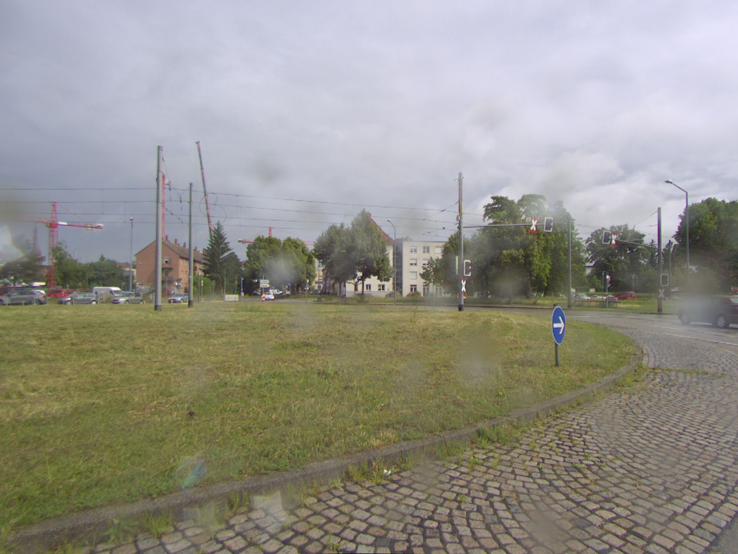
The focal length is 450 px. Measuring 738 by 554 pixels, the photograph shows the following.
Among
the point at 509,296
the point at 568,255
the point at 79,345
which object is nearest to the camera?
the point at 79,345

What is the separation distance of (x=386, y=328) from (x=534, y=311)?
42.8 feet

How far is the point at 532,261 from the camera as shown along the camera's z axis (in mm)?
50412

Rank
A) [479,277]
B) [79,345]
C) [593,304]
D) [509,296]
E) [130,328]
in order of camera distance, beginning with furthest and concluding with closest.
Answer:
[479,277], [509,296], [593,304], [130,328], [79,345]

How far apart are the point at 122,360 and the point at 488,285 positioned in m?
64.8

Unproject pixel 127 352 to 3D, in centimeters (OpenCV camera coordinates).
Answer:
(-420, 125, 788)

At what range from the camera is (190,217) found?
3295 cm

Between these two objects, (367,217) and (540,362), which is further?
(367,217)

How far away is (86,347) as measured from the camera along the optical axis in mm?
8083

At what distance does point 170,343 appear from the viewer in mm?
8915

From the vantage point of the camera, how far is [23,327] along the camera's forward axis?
10.9m

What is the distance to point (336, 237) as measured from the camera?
201ft

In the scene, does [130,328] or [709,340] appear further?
[709,340]

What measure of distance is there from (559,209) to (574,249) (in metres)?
14.1

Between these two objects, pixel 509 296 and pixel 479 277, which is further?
pixel 479 277

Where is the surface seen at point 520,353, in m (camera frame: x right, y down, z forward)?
(2.72, 1.32, 8.13)

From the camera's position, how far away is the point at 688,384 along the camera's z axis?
647 cm

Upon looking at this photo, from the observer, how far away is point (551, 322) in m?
7.28

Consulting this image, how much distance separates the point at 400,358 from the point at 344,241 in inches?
2063

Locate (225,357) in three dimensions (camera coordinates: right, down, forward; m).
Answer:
(-2.38, 1.27, 7.51)

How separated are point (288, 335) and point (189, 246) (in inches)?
1026

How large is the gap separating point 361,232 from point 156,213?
36747 mm

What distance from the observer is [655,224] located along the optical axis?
38.8 m
